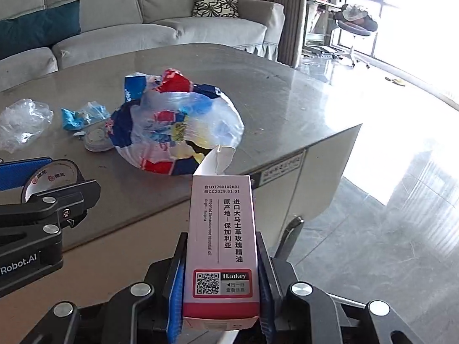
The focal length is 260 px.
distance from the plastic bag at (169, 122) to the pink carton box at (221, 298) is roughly 16.4 cm
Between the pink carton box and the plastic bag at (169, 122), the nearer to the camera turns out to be the pink carton box.
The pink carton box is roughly 2.7 cm across.
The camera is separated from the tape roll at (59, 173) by 14.7 cm.
